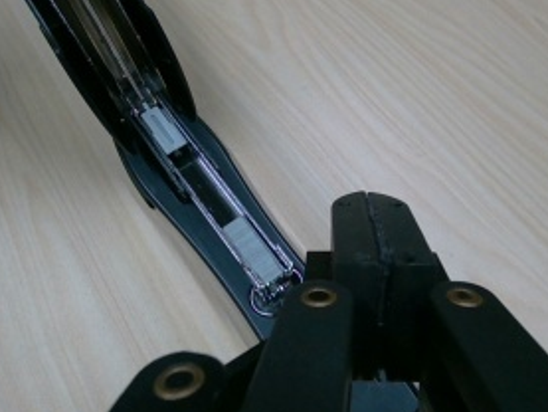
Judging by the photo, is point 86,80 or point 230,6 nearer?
point 86,80

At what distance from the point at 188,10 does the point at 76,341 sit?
23.1 centimetres

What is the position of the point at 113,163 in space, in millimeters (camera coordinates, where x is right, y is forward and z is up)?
(-94, 267, 25)

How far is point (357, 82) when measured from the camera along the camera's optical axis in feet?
0.934

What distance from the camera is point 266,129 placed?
10.70 inches

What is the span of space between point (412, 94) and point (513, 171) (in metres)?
0.082

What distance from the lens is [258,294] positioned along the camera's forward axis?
207mm

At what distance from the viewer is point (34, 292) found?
0.237 meters

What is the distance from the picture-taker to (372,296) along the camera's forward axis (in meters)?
0.081

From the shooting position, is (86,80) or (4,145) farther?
(4,145)

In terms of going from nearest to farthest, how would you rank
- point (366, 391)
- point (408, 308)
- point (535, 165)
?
point (408, 308)
point (366, 391)
point (535, 165)

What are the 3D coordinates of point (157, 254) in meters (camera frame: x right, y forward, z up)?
(-0.062, 0.241, -0.026)

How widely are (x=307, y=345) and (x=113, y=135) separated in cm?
19.0

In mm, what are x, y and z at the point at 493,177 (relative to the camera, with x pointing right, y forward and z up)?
(135, 250, 18)

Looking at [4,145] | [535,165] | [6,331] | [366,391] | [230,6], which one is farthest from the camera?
[230,6]

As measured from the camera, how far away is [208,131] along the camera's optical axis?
25.8 centimetres

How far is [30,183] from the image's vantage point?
26.4 centimetres

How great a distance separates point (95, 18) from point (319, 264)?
0.554 ft

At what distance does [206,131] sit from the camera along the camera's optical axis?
25.4 centimetres

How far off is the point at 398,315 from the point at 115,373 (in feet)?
0.588

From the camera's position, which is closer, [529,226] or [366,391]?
[366,391]

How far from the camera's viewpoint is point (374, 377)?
0.084 metres

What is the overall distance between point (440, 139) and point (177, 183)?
0.533ft
